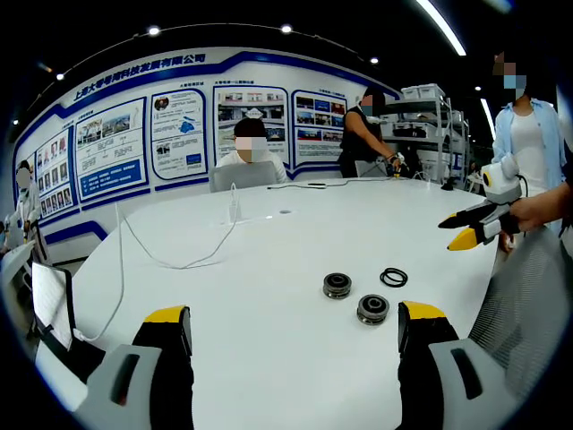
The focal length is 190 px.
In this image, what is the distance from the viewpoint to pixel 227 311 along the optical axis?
23.0 centimetres

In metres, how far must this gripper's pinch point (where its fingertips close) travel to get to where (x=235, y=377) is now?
0.120

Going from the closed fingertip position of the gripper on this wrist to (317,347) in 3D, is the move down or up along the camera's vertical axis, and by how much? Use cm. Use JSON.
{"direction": "down", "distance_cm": 8.4}

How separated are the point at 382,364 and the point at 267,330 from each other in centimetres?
14.2

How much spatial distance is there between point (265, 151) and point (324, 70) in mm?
2109

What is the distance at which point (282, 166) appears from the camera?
1279 mm

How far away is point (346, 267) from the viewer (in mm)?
324

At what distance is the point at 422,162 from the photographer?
2.084 m

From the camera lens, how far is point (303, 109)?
7.398ft

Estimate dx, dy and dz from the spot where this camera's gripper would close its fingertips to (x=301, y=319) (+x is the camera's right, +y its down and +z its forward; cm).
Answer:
(0.8, 6.9, 10.4)

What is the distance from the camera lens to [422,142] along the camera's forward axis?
1.923 metres

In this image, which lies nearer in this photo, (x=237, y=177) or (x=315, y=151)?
(x=237, y=177)

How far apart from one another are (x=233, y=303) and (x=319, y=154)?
261.5cm

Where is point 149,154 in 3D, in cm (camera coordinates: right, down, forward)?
(-161.3, -73.3, 160.0)

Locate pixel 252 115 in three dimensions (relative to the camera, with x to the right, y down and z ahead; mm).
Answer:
(-472, -1258, 2008)

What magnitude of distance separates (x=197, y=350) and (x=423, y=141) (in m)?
2.647

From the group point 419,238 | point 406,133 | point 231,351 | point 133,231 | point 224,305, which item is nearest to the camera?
point 231,351

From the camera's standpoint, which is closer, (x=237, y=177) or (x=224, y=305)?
(x=224, y=305)

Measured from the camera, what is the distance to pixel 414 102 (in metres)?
1.716

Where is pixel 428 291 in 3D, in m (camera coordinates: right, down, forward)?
(0.219, 0.115, 0.231)

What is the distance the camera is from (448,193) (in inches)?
36.86

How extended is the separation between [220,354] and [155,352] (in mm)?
150

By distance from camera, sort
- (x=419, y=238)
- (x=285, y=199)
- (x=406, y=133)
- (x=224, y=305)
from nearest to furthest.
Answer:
(x=224, y=305)
(x=419, y=238)
(x=285, y=199)
(x=406, y=133)

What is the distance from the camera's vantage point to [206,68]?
1.535m

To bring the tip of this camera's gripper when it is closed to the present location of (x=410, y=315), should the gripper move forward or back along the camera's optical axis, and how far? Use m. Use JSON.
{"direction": "back", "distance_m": 0.037}

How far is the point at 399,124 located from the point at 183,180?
293.0cm

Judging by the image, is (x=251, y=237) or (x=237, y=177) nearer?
(x=251, y=237)
